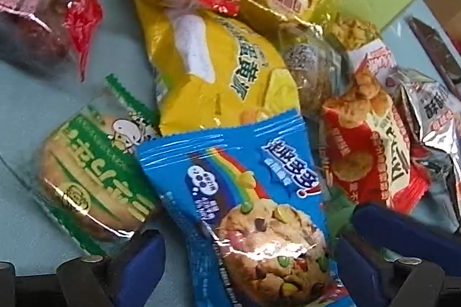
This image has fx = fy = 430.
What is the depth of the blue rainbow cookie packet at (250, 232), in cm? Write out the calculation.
Actual size ≈ 5.2 cm
Edge pixels: (187, 251), (323, 211)
Size in pixels = √((323 − 187)² + (251 − 211)²) = 142 px
Depth = focal length × actual size ÷ size in pixels = 430 × 5.2 ÷ 142 = 15.7 cm
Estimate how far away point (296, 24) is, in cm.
28.2
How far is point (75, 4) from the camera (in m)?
0.181
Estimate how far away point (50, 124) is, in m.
0.169
